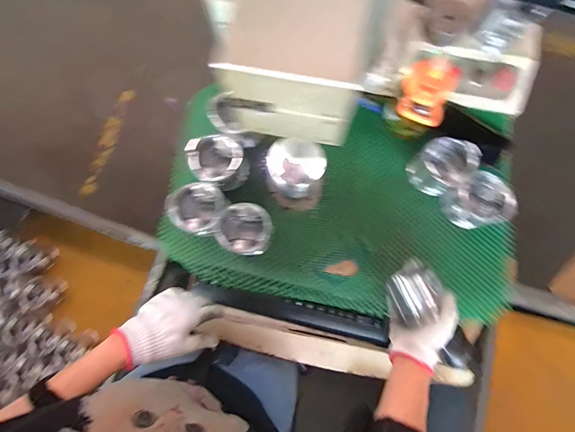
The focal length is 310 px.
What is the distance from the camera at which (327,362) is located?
62.6cm

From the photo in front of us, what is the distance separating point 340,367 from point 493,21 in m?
0.758

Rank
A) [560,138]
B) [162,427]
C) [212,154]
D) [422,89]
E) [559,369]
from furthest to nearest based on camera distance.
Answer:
[560,138], [559,369], [212,154], [422,89], [162,427]

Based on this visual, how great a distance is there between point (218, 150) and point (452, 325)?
504 mm

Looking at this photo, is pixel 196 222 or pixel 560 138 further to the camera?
pixel 560 138

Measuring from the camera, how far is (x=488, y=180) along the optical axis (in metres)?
0.571

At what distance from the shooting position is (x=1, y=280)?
3.183 ft

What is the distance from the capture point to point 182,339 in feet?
1.429

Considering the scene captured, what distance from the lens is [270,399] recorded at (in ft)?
1.744

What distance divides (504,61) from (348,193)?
40.7 cm

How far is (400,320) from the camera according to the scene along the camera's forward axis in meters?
0.528

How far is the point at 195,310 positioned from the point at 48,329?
830mm

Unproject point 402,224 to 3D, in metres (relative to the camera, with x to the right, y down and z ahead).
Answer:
(0.230, 0.017, 0.614)

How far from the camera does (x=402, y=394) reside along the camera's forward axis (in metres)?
0.435

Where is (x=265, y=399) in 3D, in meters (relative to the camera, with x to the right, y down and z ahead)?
(-0.036, 0.310, 0.517)

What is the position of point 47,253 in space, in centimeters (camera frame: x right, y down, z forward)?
(-80.1, 12.7, 102.2)

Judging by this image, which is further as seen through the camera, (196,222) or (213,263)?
(213,263)

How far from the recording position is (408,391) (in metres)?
0.436

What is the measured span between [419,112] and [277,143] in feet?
0.778

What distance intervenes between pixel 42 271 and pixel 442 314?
118.3 centimetres

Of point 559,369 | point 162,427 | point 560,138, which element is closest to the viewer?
point 162,427

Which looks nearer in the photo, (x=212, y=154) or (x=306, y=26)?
(x=306, y=26)

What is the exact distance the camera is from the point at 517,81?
625 millimetres
